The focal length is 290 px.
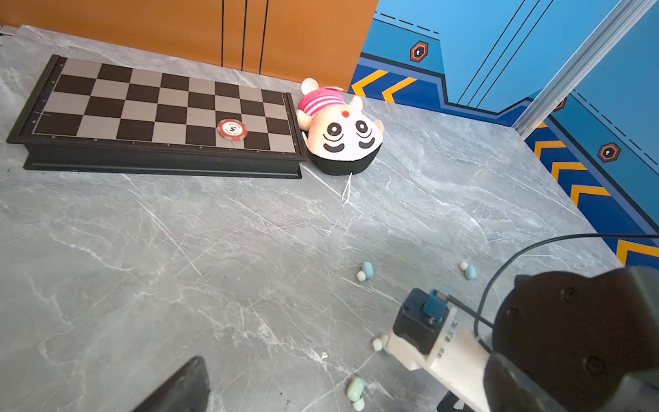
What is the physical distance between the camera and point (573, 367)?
0.10 meters

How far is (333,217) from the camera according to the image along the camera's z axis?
0.42 meters

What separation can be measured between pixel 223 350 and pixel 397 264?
240 mm

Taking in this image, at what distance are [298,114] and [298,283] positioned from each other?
0.26 metres

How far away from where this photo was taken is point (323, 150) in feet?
1.37

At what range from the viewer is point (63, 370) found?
9.79 inches

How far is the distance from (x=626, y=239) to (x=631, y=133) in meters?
0.23

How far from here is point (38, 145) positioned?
1.057ft

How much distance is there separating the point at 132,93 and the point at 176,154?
111 millimetres

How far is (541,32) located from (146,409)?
36.16 inches

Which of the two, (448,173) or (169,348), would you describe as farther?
(448,173)

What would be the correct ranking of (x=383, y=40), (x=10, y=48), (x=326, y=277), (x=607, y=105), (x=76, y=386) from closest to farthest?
(x=76, y=386) < (x=326, y=277) < (x=10, y=48) < (x=383, y=40) < (x=607, y=105)

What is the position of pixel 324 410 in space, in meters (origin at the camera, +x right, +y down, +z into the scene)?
(-0.004, 0.187, 0.280)

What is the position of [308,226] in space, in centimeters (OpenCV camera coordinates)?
(-2.8, 2.7, 40.3)

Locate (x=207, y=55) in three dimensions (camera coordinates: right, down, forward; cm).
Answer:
(-23.3, -27.2, 57.1)

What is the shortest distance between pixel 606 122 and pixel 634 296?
85.5 cm

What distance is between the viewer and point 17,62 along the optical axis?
0.42 m

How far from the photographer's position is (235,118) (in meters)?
0.43

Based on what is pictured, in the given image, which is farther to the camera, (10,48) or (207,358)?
(10,48)

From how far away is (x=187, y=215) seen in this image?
1.187ft

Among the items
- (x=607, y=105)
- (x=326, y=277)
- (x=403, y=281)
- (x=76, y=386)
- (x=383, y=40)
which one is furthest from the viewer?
(x=607, y=105)

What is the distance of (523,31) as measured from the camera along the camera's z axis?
0.65m
